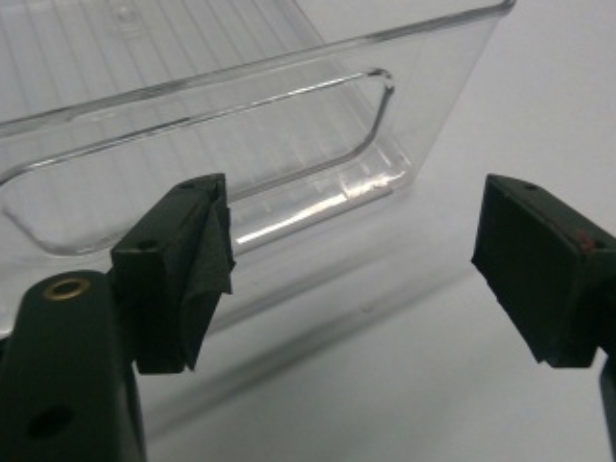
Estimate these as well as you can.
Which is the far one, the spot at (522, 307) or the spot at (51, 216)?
the spot at (51, 216)
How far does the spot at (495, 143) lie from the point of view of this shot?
0.182 m
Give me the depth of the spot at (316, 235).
0.153 m
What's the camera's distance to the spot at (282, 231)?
0.152 m
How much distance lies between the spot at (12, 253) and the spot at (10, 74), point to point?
0.079 m
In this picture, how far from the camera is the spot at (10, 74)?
0.172 m
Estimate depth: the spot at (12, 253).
0.140 m
